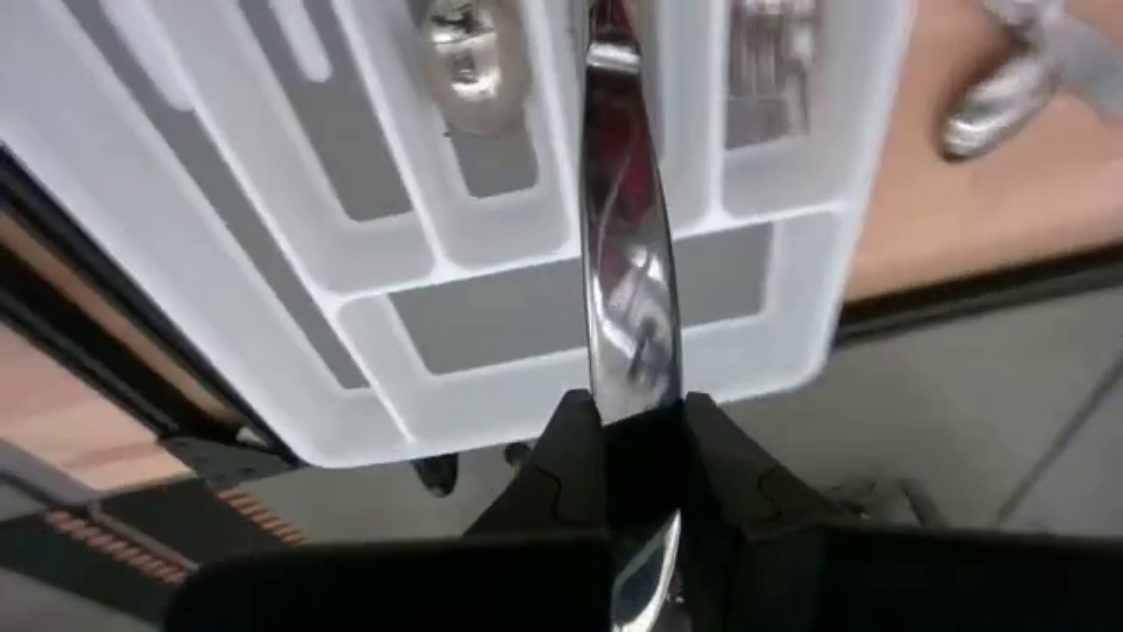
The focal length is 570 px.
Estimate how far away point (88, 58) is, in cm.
18.9
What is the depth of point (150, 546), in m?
2.297
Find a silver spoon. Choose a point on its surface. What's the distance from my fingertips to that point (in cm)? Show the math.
Where the fingertips would meet: at (619, 418), depth ~ 10.9 cm
Silver spoon: at (474, 51), depth ~ 21.0 cm
Ahead = object depth - fingertip depth = 21.0 - 10.9 = 10.1 cm
Right of the fingertips ~ -4.4 cm
Down from the fingertips ~ -11.8 cm
Total distance = sqrt(ahead**2 + right**2 + down**2) = sqrt(10.1**2 + (-4.4)**2 + (-11.8)**2) = 16.1 cm
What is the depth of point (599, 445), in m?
0.081
